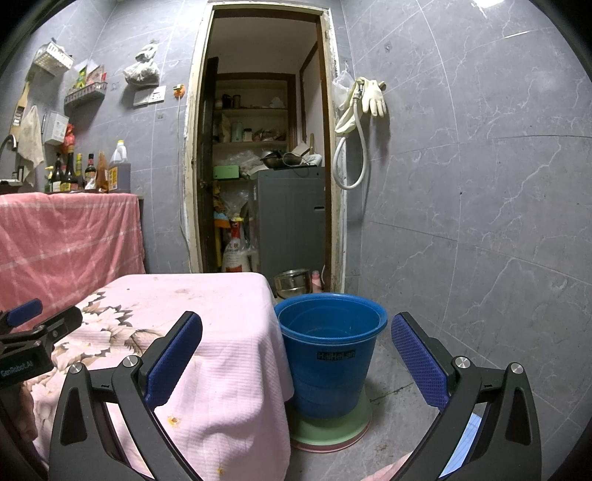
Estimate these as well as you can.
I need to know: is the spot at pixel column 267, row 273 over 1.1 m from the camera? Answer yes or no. yes
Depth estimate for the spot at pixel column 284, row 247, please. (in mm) 1467 mm
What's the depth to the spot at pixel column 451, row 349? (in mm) 546 mm
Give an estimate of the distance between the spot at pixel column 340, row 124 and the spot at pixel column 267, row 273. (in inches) 39.3 in
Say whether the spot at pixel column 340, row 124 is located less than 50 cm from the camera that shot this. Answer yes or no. no
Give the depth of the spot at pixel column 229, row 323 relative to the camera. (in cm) 34.2 cm
